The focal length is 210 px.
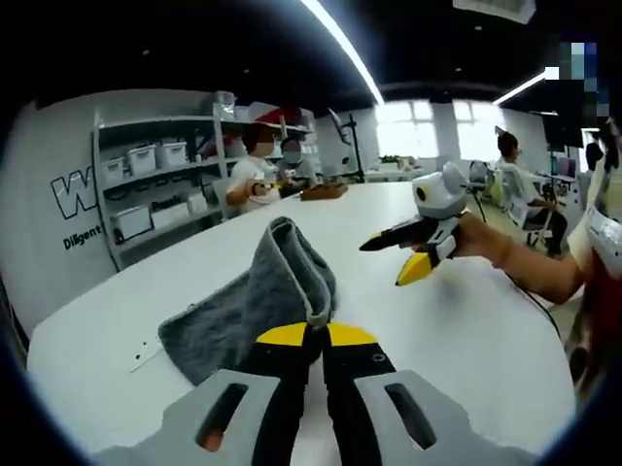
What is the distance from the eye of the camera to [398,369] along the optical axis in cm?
17.3

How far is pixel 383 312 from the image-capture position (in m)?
0.271

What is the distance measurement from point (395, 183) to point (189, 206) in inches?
88.59

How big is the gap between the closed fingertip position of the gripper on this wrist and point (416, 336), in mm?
176

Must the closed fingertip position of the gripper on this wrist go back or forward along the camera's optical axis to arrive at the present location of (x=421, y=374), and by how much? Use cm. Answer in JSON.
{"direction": "forward", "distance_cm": 3.4}

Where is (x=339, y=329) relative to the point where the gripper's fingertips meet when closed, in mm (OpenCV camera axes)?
(16, 1, -24)

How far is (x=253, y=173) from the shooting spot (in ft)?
4.610

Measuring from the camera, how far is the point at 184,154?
1.763 metres

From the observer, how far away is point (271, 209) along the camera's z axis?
1.203 metres

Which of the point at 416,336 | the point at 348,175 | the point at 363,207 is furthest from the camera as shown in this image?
the point at 348,175

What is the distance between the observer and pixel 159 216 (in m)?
1.705

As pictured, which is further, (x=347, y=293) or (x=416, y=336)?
(x=347, y=293)

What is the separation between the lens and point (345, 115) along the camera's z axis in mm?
5268

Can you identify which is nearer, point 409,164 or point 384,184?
point 384,184

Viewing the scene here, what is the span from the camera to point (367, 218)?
2.383ft

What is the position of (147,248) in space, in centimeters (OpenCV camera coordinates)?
(-197.7, 18.6, 183.9)

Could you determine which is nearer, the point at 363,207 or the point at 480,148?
the point at 363,207

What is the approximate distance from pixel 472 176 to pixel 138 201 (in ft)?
19.735

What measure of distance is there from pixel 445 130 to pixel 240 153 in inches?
202.41

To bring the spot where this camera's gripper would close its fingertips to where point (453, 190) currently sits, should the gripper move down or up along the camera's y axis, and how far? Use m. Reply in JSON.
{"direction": "up", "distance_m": 0.111}

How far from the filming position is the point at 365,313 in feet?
0.909

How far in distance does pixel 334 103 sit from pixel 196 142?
3938mm

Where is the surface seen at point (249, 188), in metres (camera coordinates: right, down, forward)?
(-0.441, -0.294, 1.325)

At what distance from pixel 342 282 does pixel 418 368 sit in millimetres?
215

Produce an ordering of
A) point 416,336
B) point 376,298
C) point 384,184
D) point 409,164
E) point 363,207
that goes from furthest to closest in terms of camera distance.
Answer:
point 409,164
point 384,184
point 363,207
point 376,298
point 416,336

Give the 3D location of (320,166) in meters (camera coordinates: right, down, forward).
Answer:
(0.142, -1.673, 5.063)

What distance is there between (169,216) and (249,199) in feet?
3.738
